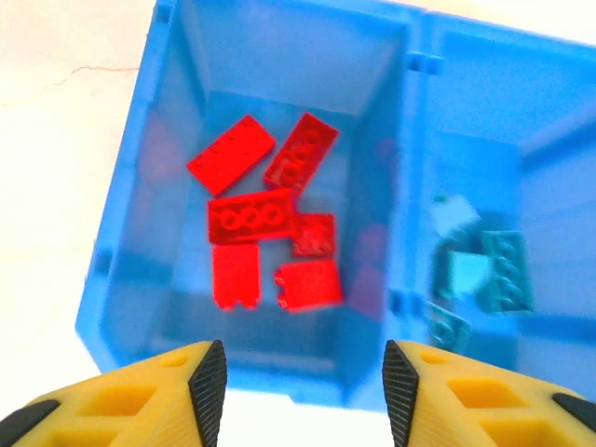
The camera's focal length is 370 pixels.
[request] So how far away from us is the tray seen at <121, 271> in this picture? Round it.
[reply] 18 centimetres
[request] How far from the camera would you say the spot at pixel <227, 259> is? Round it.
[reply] 25 centimetres
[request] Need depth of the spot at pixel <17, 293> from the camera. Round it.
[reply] 26 centimetres
